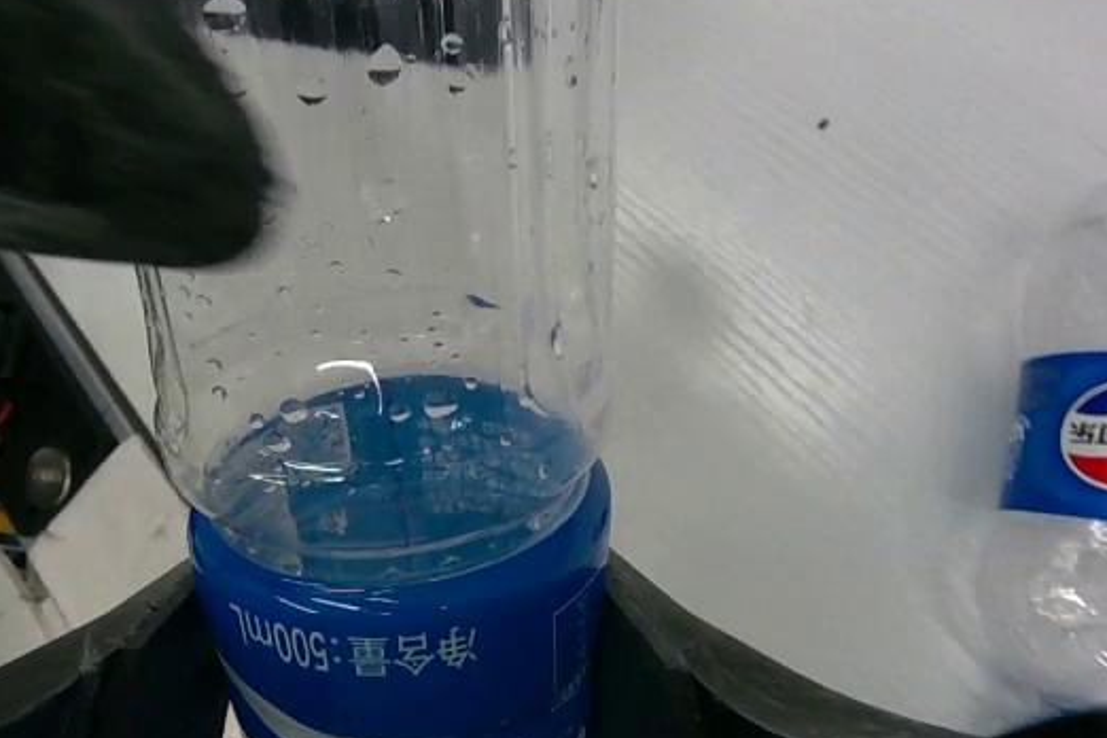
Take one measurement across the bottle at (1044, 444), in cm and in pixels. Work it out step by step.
Physical span ≈ 13.4 cm
Edge pixels: (1044, 247), (1044, 700)
Apparent span = 700 - 247 = 453 px
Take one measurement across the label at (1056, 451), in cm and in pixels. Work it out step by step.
Physical span ≈ 4.0 cm
Edge pixels: (1056, 355), (1056, 514)
Apparent span = 514 - 355 = 159 px
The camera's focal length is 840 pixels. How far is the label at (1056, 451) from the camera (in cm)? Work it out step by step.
Distance = focal length · physical span / apparent span = 840 · 4.0 / 159 = 21.1 cm
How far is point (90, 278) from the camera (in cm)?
42.0
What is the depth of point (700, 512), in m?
0.28
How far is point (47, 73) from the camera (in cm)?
6.4
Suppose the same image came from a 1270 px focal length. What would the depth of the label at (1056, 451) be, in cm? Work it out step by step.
Distance = focal length · physical span / apparent span = 1270 · 4.0 / 159 = 31.9 cm
